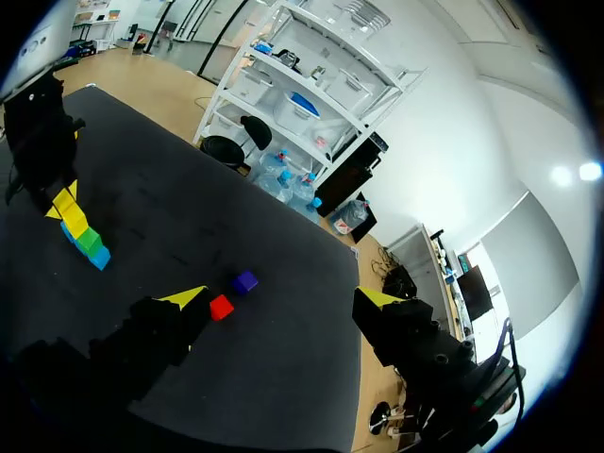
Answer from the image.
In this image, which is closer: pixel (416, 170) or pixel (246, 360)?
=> pixel (246, 360)
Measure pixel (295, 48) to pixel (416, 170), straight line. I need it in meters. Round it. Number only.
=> 1.79
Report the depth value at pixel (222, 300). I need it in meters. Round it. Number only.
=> 0.28
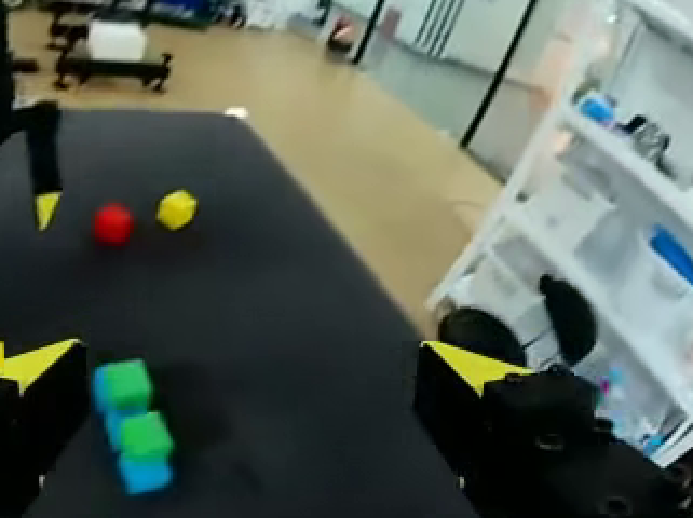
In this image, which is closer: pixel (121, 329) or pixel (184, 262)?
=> pixel (121, 329)
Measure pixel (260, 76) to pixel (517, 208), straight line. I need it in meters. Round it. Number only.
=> 2.31
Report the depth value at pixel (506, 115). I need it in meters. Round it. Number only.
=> 3.31
